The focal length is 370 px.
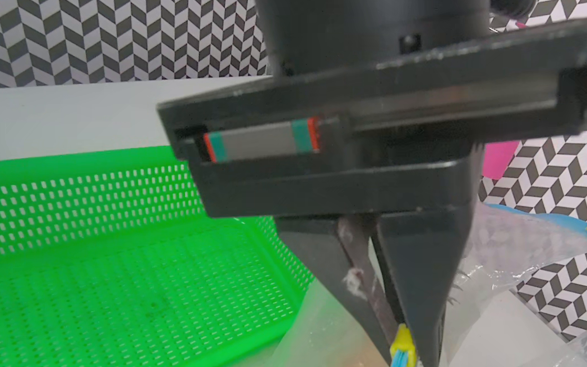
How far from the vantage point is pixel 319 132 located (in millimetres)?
85

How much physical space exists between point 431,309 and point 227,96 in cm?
7.7

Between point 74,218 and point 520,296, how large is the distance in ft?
2.215

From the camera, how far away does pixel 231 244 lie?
1.695ft

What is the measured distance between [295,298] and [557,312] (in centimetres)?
45.9

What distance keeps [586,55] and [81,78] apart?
78.8cm

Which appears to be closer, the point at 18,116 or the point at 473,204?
the point at 473,204

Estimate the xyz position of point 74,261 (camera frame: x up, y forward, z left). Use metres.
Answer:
(-0.085, 0.447, 0.241)

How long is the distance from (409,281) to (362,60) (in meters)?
0.056

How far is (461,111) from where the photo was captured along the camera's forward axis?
7.5cm

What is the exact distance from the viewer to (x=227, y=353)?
317 millimetres

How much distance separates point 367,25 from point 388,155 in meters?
0.025

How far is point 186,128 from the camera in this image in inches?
3.92

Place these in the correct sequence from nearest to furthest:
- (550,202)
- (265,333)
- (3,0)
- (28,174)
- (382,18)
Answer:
(382,18) < (265,333) < (28,174) < (550,202) < (3,0)

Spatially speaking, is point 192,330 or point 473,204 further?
point 192,330

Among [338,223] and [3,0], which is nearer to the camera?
[338,223]

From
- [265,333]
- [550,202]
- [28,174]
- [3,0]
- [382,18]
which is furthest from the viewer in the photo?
[3,0]

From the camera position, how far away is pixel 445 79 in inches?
2.81

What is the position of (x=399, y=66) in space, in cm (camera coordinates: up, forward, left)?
(2.0, 7.4, -2.1)

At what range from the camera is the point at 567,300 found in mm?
541

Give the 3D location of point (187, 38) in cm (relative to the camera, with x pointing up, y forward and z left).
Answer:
(24.9, 80.4, 19.2)

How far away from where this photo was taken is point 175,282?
455 millimetres

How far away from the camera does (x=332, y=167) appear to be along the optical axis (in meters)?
0.088
